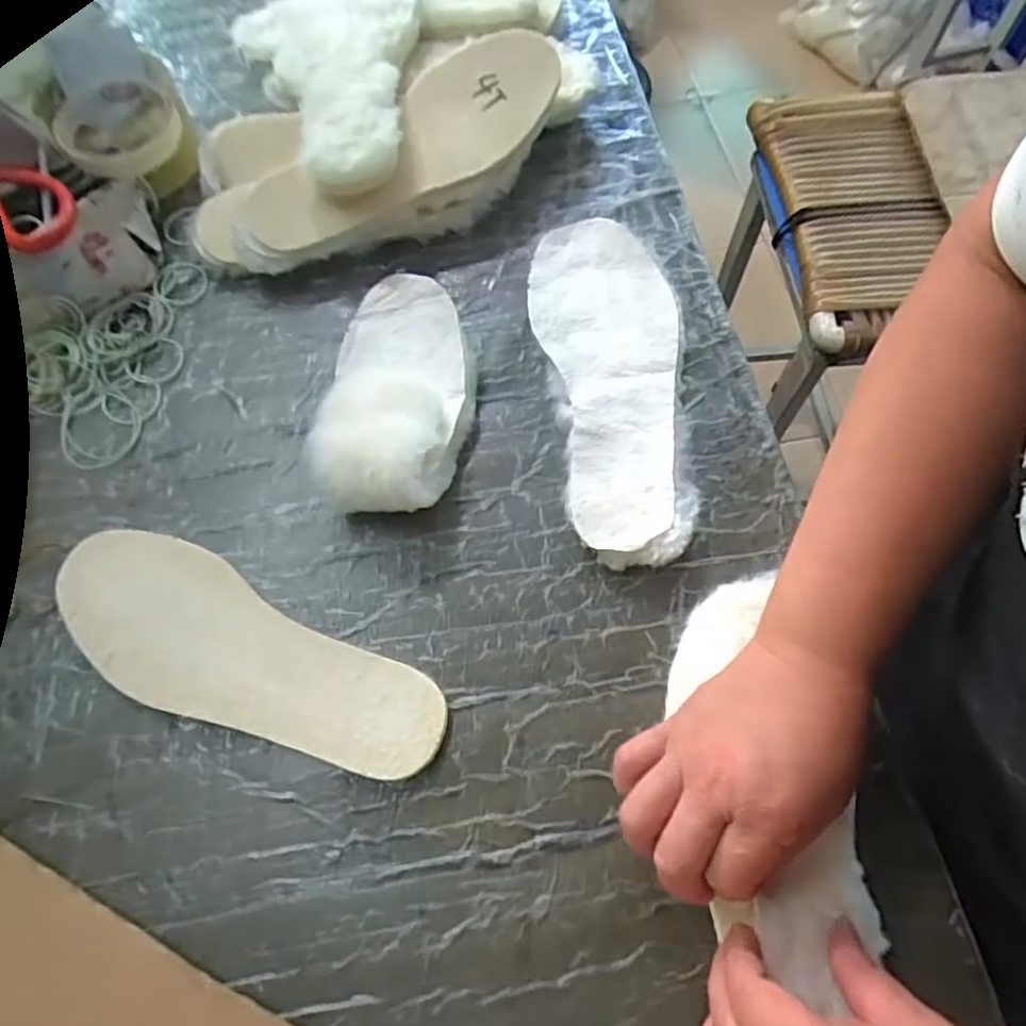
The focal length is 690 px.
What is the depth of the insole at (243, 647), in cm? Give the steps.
Edges: (59, 570), (435, 757)
Physical span ≈ 24.7 cm
Span in the image = √((435 - 59)² + (757 - 570)²) = 420 px
Distance from the camera = focal length · physical span / span in the image = 690 · 24.7 / 420 = 40.6 cm
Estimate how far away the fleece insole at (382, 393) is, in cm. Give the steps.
Edges: (432, 277), (347, 513)
Physical span ≈ 16.6 cm
Span in the image = √((432 - 347)² + (513 - 277)²) = 251 px
Distance from the camera = focal length · physical span / span in the image = 690 · 16.6 / 251 = 45.6 cm
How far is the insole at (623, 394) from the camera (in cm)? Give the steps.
Edges: (588, 218), (655, 567)
Physical span ≈ 24.0 cm
Span in the image = √((655 - 588)² + (567 - 218)²) = 355 px
Distance from the camera = focal length · physical span / span in the image = 690 · 24.0 / 355 = 46.6 cm
